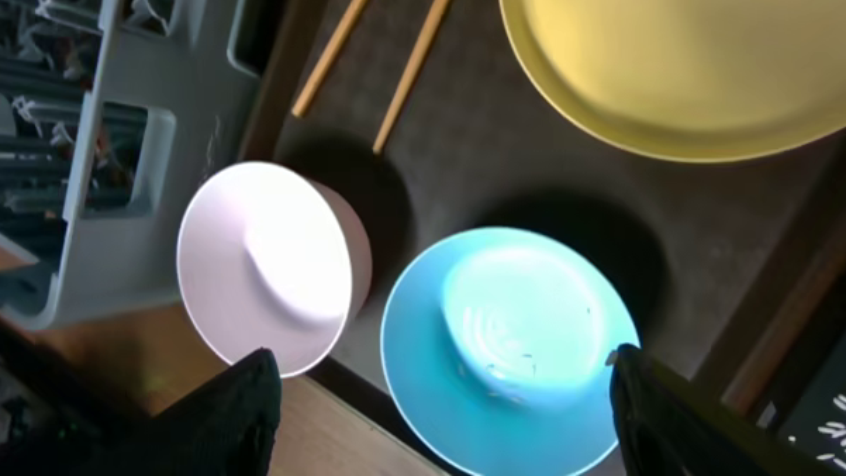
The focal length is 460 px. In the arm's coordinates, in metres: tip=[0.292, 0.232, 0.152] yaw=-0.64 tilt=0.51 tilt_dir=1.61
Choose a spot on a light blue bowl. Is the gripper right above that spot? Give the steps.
Light blue bowl: pixel (504, 349)
Going straight down, the gripper lands at: (534, 277)
Gap right in the image ≈ -0.016 m
Gap up in the image ≈ -0.042 m
Image right, in the arm's axes = (cos(yaw), sin(yaw)) = (cos(-0.64), sin(-0.64)) = (0.802, -0.597)
Image up, in the arm's axes = (-sin(yaw), cos(yaw)) = (0.597, 0.802)
Move = gap right × image right + gap up × image up = -0.016 × (0.802, -0.597) + (-0.042) × (0.597, 0.802) = (-0.038, -0.024) m
Target = tip + move = (0.292, 0.232) + (-0.038, -0.024) = (0.254, 0.208) m
Distance to move = √((-0.038)² + (-0.024)²) = 0.045 m
Lined up (within 0.02 m)? 0.045 ≥ 0.02, so no
